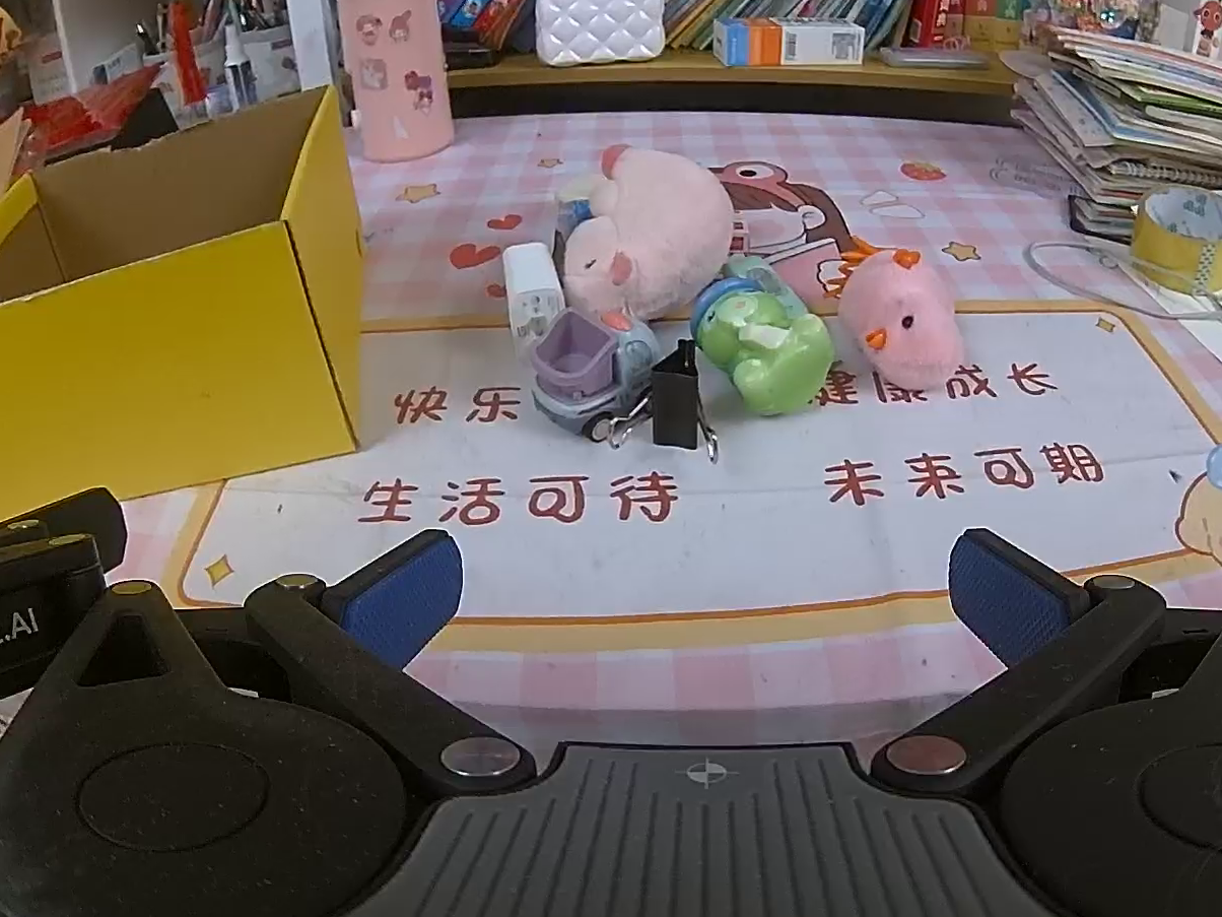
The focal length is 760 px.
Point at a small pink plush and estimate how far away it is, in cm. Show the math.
Location: (900, 315)
Edge pixels: (882, 249), (914, 391)
Span in pixels = √((914 - 882)² + (391 - 249)²) = 146 px
Physical span ≈ 7.2 cm
Distance from the camera = focal length · physical span / span in pixels = 760 · 7.2 / 146 = 37.5 cm
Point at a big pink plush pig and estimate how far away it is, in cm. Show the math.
Location: (653, 234)
Edge pixels: (589, 217), (718, 269)
Span in pixels = √((718 - 589)² + (269 - 217)²) = 139 px
Physical span ≈ 7.3 cm
Distance from the camera = focal length · physical span / span in pixels = 760 · 7.3 / 139 = 39.9 cm
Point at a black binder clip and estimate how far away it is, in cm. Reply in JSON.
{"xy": [677, 396], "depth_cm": 31.7}
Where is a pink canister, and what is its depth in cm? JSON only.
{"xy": [393, 61], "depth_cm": 55.5}
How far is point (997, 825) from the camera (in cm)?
4.8
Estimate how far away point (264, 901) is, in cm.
3.5
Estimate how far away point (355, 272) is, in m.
0.408
